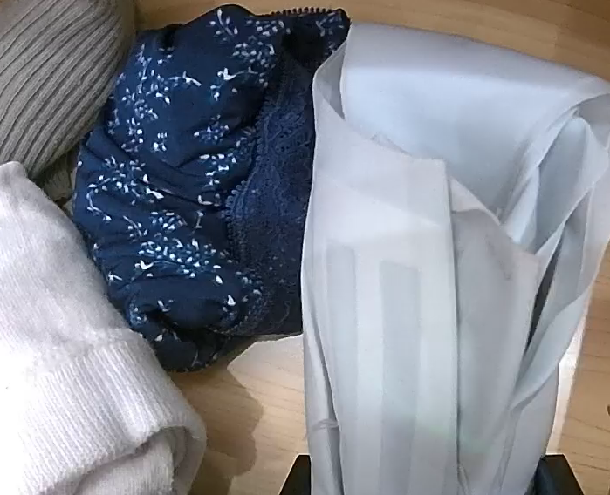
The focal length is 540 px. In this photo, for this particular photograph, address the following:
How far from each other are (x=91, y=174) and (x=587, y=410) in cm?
14.6

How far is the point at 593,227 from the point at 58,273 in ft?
0.345

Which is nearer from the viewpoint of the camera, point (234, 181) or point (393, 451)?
point (393, 451)

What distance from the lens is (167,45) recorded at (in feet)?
0.403

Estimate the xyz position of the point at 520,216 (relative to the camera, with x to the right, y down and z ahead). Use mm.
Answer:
(33, -5, 78)

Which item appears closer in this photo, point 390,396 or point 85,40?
point 390,396

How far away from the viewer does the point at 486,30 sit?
0.518 ft

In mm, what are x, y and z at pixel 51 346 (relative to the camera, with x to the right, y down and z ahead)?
(-51, 17, 97)

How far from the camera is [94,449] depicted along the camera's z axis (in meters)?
0.088

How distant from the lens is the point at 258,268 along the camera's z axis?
0.120m

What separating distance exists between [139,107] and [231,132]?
2.4cm

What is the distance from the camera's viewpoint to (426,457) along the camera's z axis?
0.077 metres

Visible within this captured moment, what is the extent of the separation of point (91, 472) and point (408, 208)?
0.073 meters

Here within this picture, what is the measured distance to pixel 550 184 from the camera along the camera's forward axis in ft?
0.261

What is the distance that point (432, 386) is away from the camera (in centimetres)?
7.6

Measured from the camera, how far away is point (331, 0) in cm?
16.9

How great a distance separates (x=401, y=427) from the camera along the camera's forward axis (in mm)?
78

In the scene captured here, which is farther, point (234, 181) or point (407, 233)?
point (234, 181)

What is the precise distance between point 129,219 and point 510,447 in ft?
0.301

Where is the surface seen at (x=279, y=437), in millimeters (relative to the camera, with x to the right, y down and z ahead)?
(-8, 52, 143)

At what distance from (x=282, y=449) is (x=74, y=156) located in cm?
10.0
